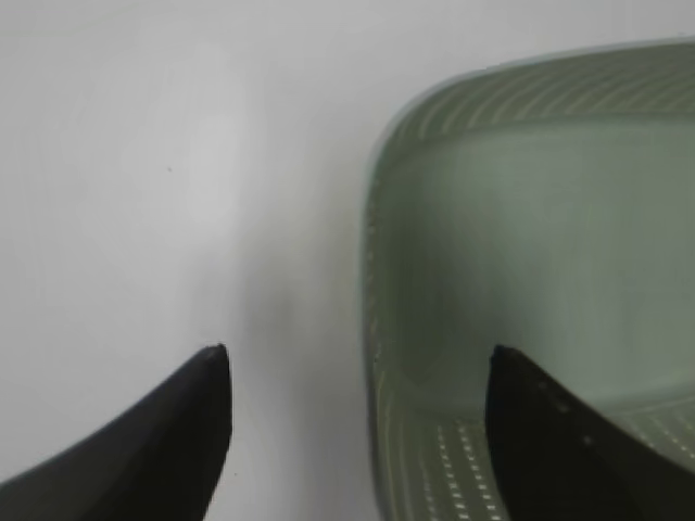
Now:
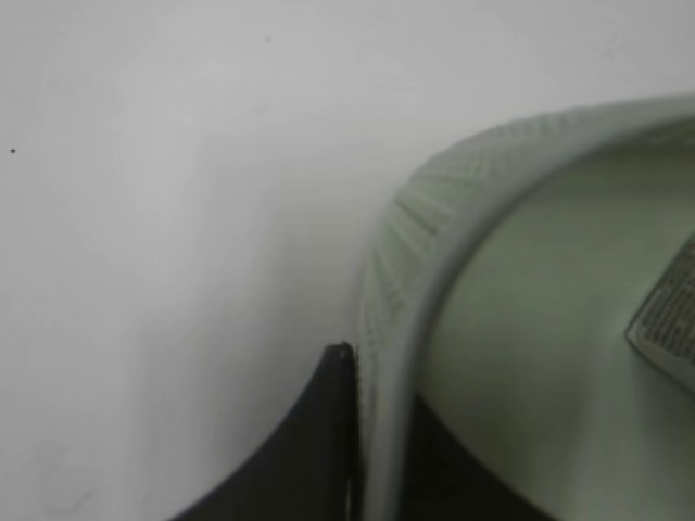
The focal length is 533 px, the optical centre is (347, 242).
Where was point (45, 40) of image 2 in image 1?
out of view
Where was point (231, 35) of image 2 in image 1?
out of view
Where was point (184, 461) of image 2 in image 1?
out of view
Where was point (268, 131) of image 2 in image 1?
out of view
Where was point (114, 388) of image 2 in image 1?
out of view
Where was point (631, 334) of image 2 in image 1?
out of view
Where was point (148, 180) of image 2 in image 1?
out of view
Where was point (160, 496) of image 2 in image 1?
out of view
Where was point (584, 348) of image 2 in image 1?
out of view
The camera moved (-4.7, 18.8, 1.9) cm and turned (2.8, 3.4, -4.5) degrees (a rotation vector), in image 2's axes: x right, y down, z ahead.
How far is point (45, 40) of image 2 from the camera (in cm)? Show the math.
Match in image 1: out of view, so can't triangulate
Estimated depth ~ 15.6 cm
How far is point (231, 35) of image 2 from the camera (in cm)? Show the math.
Match in image 1: out of view, so can't triangulate
Estimated depth ~ 16.5 cm
